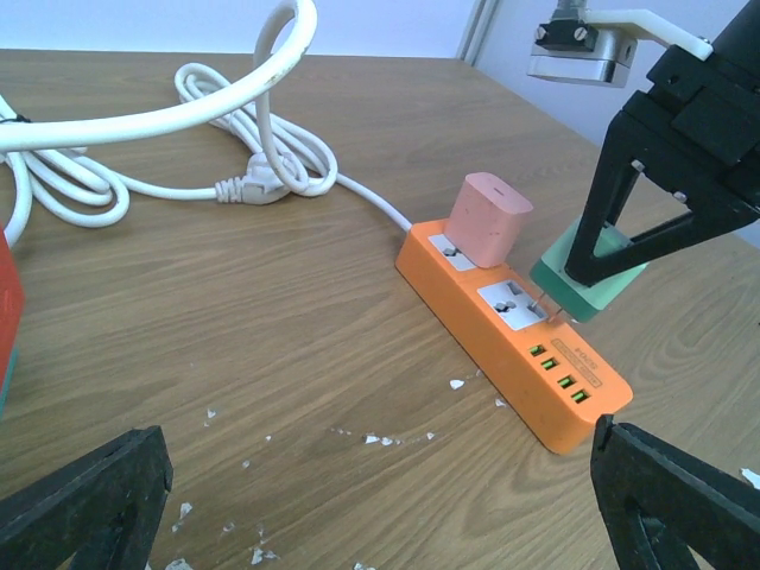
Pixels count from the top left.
<question>please estimate depth for the orange power strip
a) 22.0 in
b) 10.1 in</question>
<answer>b) 10.1 in</answer>
<question>What's the camera depth reading for the pink plug located at (487, 220)?
a) 18.7 in
b) 10.7 in</question>
<answer>b) 10.7 in</answer>
<question>Distance of the green plug located at (584, 299) from the lens?
a) 9.4 in
b) 19.3 in
c) 80.7 in
d) 39.4 in</question>
<answer>a) 9.4 in</answer>
<question>Width of the pink plug located at (487, 220) greater than 3.8 in?
a) No
b) Yes</question>
<answer>a) No</answer>
